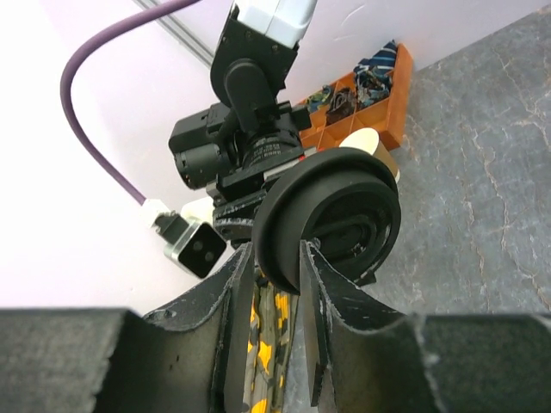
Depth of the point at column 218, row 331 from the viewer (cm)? Estimated at 6.7 cm.
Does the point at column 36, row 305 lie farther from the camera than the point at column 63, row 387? Yes
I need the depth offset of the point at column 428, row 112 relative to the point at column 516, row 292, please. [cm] The point at column 428, row 112 is farther by 25.4 cm.
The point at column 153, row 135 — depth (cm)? About 75.0 cm.
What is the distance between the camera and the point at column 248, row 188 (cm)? It's about 26.3 cm away.
